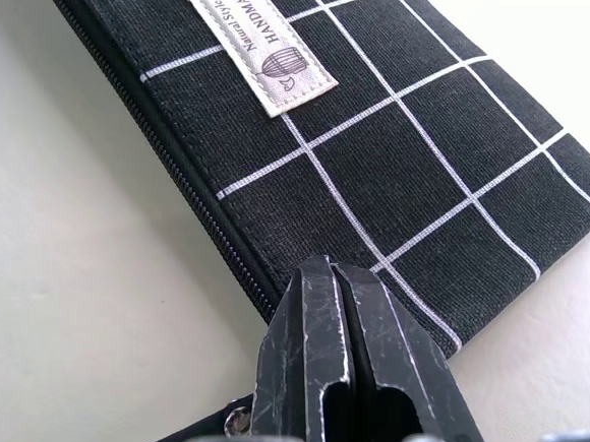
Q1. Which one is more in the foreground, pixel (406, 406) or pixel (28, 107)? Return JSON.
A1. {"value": "pixel (406, 406)"}

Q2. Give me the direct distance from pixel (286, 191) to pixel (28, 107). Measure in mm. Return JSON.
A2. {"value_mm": 89}

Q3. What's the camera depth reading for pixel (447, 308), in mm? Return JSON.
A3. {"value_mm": 109}

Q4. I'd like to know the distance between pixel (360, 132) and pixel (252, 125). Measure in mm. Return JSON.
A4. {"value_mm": 33}

